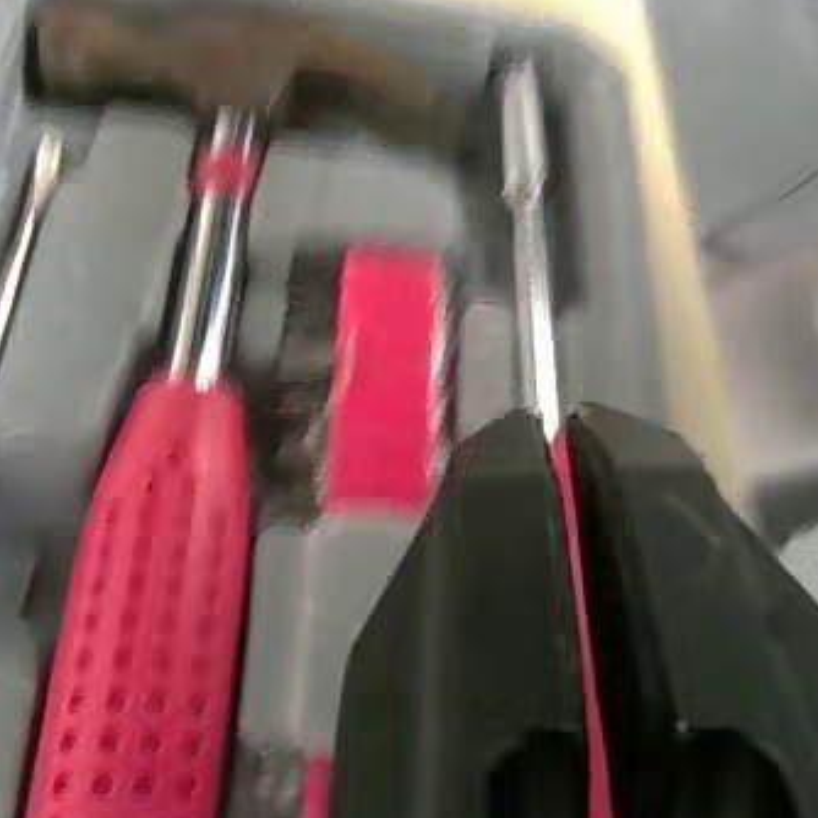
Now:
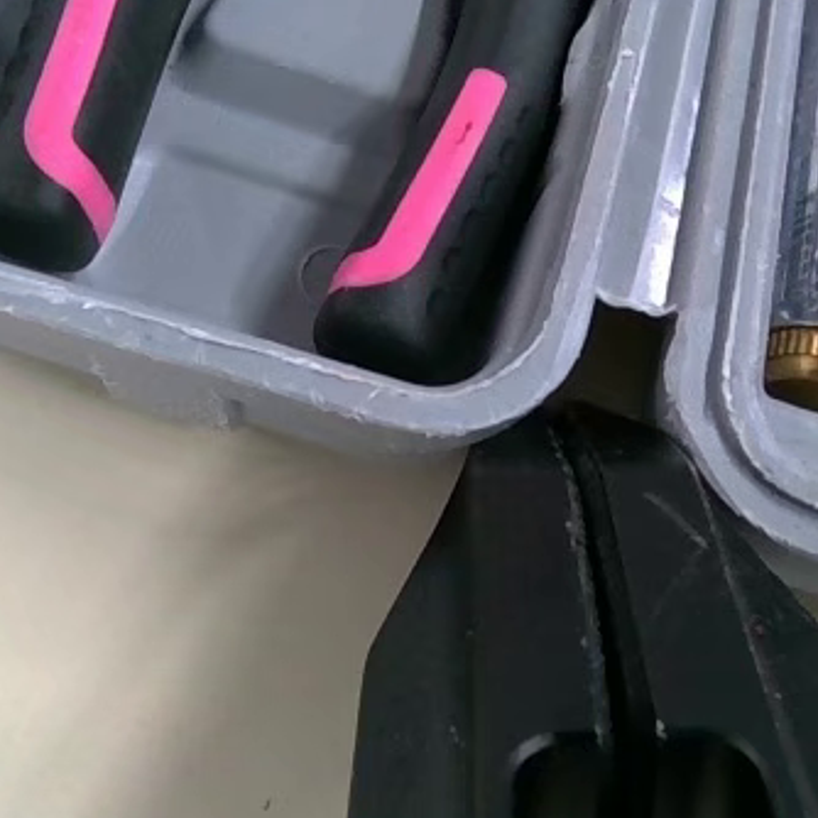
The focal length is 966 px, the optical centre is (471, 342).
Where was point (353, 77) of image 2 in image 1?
out of view
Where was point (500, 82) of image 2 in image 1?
out of view
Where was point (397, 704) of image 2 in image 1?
on the gripper
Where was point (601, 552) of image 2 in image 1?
on the gripper
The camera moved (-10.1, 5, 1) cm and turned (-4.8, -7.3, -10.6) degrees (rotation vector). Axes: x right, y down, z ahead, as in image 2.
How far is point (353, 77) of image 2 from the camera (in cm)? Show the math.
Same point in image 1: out of view, so can't triangulate
Estimated depth ≈ 9.6 cm
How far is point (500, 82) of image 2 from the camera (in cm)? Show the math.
Same point in image 1: out of view, so can't triangulate
Estimated depth ≈ 9.1 cm
